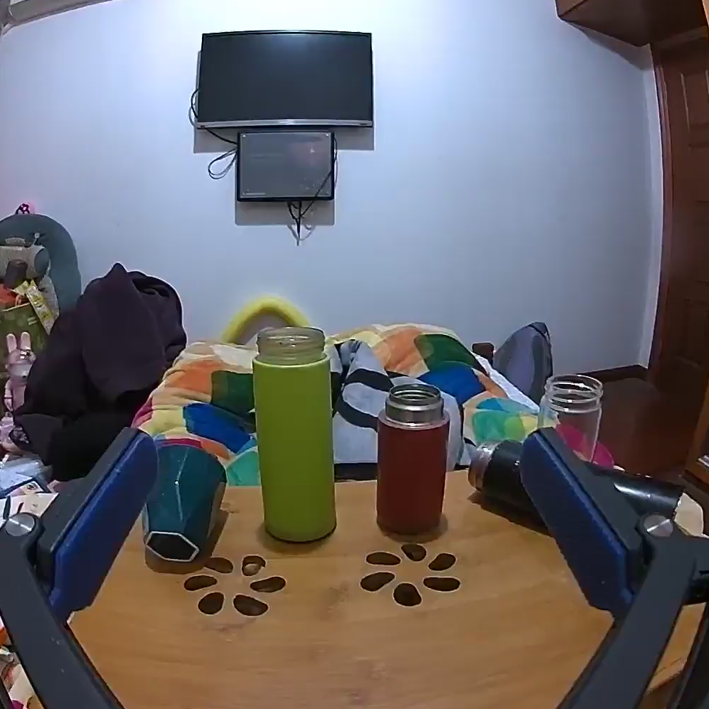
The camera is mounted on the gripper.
Distance of the colourful quilt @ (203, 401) from the lens, in metres? Tell me briefly. 0.846 metres or so.
What does the tall green cup measure across, in metres? Tell me briefly. 0.060 metres, roughly.
Find the depth of the tall green cup. Measure in metres. Tell me briefly. The tall green cup sits about 0.323 metres away.
Q: distance between the colourful quilt @ (203, 401) and the tall green cup @ (290, 365), in metres? Tell me briefly. 0.594 metres or so.
